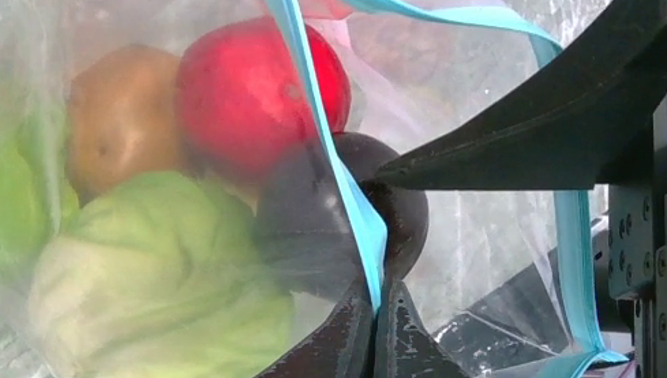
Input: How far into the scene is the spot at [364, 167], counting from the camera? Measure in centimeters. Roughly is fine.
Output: Maybe 22 centimeters.
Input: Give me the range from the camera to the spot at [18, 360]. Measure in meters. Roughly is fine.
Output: Depth: 0.28 meters.
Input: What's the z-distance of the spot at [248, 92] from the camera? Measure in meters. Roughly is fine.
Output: The camera is 0.23 meters from the spot at [248, 92].
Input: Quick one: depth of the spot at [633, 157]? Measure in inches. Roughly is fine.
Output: It's about 6 inches away.
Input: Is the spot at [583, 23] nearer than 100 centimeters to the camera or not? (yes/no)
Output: Yes.
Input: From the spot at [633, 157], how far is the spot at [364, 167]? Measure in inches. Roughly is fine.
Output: Approximately 4 inches.
